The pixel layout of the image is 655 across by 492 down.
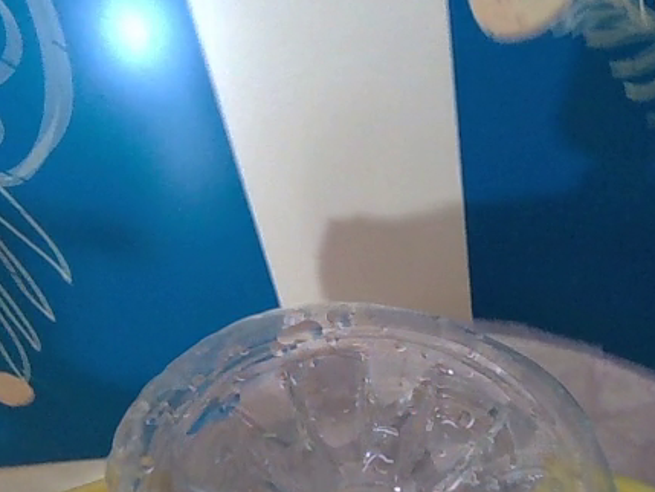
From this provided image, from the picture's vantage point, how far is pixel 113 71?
32.0 cm

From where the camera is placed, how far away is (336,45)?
305 millimetres

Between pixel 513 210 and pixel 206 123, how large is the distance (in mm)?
179

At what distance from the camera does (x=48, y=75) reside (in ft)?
1.063

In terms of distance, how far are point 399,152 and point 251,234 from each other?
10.2 cm

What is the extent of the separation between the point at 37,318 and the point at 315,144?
0.770 ft

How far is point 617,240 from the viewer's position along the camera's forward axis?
13.84 inches

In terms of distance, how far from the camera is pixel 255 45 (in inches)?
12.12

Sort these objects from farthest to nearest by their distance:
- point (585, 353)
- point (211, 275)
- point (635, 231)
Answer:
point (211, 275), point (635, 231), point (585, 353)

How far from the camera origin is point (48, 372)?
1.451 ft

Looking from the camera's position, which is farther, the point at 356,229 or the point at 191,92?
the point at 356,229

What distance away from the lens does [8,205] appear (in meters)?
0.368

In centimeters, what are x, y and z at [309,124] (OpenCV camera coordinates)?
(-1.0, -6.5, 32.7)

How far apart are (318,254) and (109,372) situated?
0.619ft

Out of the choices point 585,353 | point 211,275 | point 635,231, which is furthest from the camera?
point 211,275

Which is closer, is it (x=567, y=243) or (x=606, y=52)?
(x=606, y=52)

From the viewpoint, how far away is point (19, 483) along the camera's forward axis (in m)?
0.517

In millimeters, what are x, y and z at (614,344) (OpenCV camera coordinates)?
(194, 66, 393)

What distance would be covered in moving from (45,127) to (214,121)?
95 mm

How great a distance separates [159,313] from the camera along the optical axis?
0.405 m

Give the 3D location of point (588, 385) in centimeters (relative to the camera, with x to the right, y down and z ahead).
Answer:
(11.5, 6.1, 25.6)

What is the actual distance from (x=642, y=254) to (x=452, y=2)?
0.621ft

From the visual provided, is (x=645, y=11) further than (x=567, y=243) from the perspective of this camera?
No
